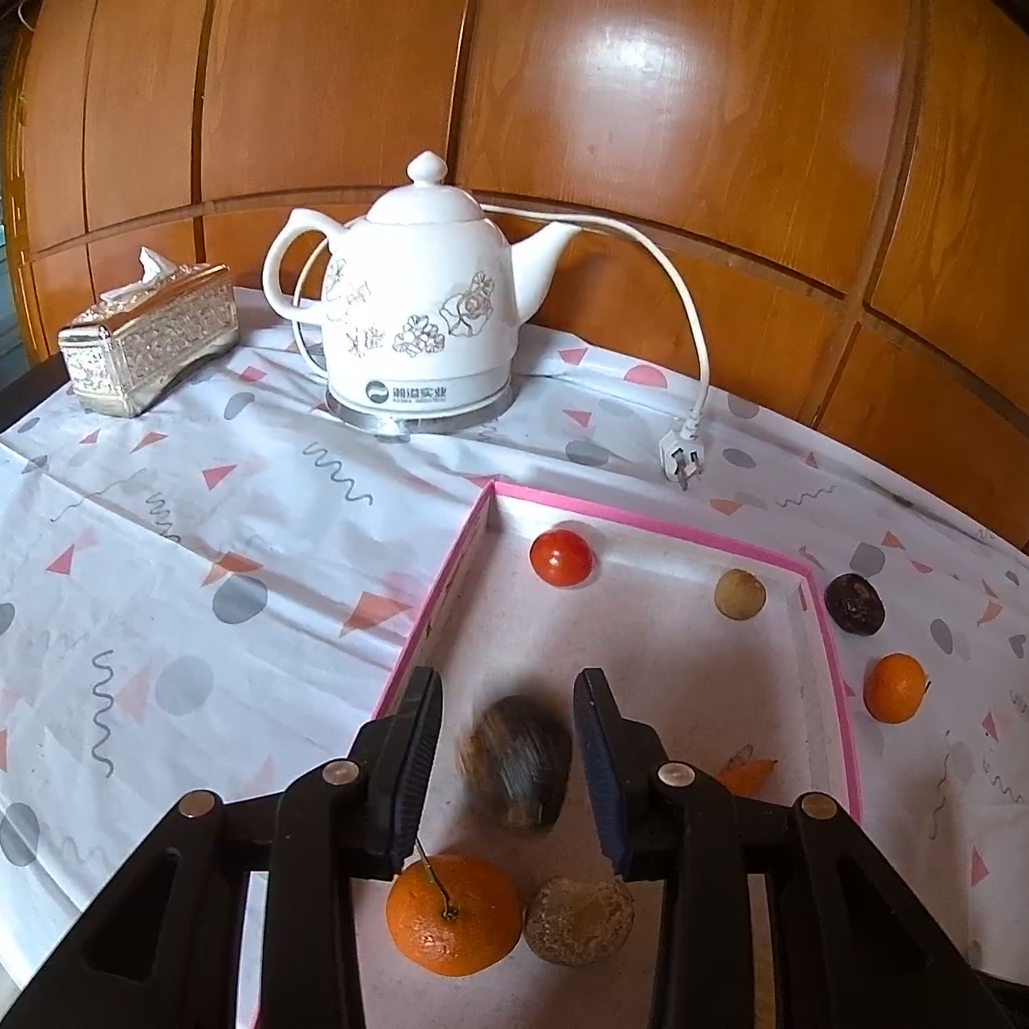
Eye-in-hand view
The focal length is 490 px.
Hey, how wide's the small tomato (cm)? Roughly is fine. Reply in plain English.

Something like 3 centimeters.

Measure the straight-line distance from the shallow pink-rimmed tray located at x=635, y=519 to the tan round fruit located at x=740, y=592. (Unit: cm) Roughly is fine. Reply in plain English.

About 7 centimeters.

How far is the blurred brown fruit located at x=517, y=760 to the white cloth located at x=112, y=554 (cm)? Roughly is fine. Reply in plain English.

Close to 26 centimeters.

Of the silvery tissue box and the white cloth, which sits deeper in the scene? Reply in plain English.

I think the silvery tissue box.

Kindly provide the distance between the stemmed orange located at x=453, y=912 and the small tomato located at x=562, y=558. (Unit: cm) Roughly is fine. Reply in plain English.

Approximately 16 centimeters.

